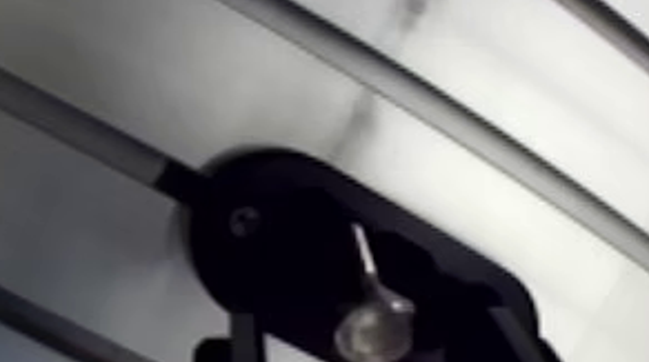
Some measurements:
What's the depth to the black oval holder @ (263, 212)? 21.0 cm.
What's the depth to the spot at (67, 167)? 20.7 cm.
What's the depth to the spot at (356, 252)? 21.1 cm.
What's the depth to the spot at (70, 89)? 20.4 cm.
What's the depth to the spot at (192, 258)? 20.8 cm.
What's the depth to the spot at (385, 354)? 17.6 cm.
